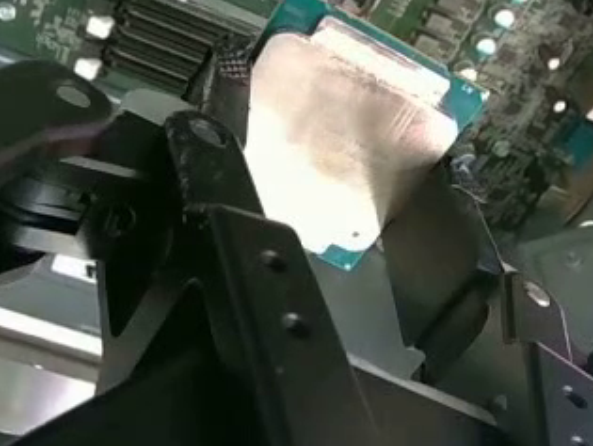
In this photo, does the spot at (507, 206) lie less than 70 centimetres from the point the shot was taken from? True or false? true
